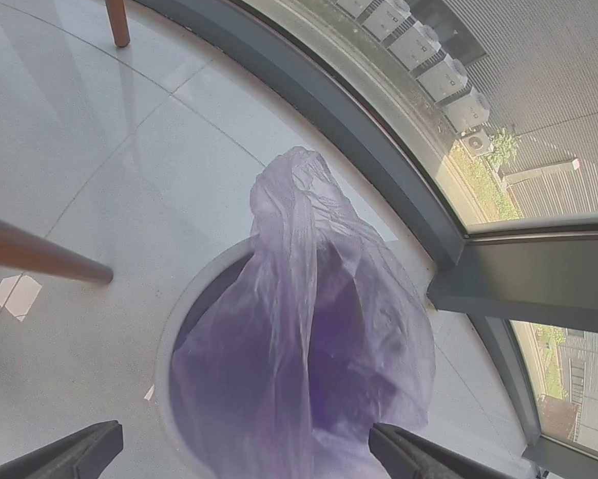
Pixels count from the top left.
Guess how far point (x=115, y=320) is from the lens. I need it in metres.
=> 0.309
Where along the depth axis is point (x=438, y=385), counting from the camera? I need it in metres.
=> 0.581
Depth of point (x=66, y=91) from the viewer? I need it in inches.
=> 12.5
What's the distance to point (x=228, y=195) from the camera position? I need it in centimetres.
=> 41.3
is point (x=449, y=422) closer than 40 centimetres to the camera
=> no
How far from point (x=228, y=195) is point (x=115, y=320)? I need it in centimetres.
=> 25.8
